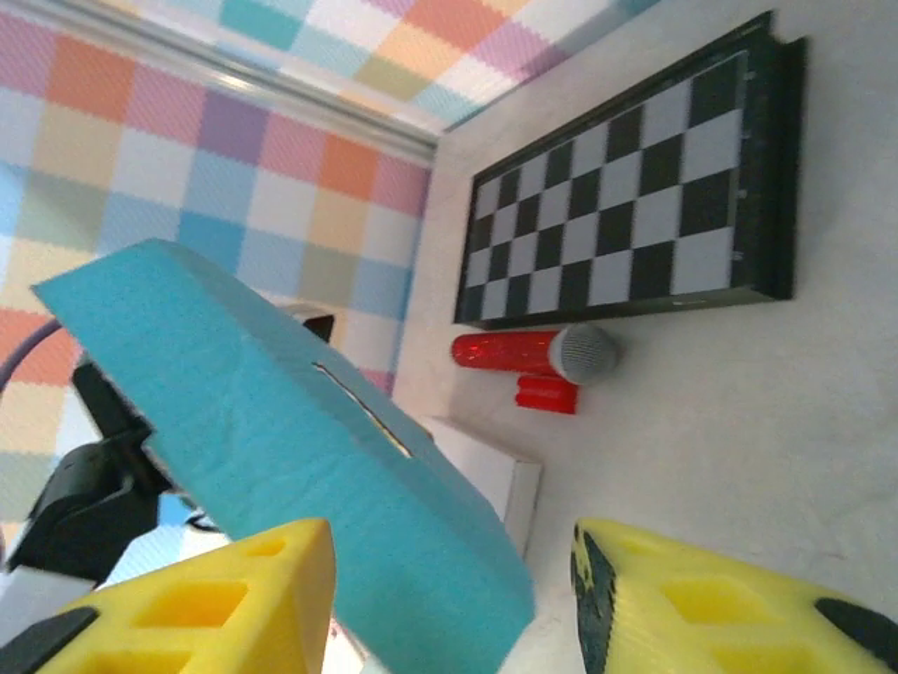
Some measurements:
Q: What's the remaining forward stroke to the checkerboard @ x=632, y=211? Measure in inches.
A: Around 13.8 inches
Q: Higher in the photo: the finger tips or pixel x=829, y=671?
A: The finger tips
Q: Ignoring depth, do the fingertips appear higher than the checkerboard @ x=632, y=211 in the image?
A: No
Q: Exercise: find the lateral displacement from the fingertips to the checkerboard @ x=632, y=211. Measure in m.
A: 0.141 meters right
